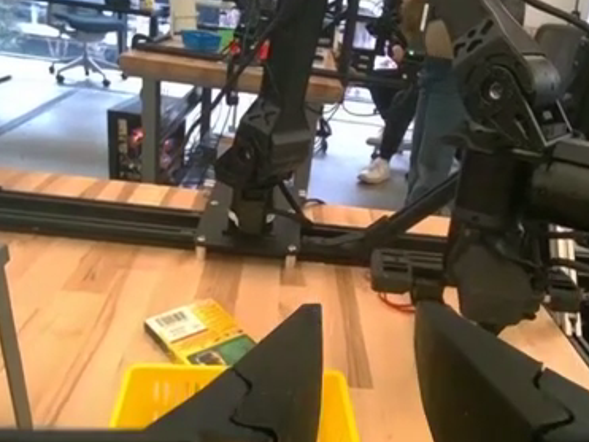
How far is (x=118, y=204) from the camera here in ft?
2.250

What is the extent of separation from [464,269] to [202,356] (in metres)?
0.233

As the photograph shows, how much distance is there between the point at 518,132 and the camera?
37.0cm

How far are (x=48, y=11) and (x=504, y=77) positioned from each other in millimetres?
4557

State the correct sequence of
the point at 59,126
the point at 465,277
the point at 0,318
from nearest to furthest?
the point at 0,318 → the point at 465,277 → the point at 59,126

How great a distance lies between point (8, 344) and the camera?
1.062 feet

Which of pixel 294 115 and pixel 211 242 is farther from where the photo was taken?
pixel 211 242

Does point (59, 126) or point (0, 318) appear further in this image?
point (59, 126)

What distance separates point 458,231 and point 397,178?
2945 millimetres

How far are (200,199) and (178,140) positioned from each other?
178.8cm

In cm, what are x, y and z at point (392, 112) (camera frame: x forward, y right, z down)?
(305.2, 59.0, -64.6)

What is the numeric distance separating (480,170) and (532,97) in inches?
2.56

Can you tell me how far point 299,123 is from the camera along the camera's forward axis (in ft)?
1.885

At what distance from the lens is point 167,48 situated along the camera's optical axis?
2.002m

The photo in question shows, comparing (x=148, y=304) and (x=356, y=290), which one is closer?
(x=148, y=304)

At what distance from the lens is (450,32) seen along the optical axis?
1.332 feet

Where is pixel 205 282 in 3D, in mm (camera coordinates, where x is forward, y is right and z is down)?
(574, -97, 68)

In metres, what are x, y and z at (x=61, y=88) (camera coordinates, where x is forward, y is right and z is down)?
(4.535, -1.984, -1.128)

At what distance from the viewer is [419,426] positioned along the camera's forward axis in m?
0.410

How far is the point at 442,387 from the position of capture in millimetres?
86

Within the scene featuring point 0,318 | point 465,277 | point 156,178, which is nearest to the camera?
point 0,318

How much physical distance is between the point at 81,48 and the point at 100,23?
53.2 centimetres

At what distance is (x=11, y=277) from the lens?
0.543 meters
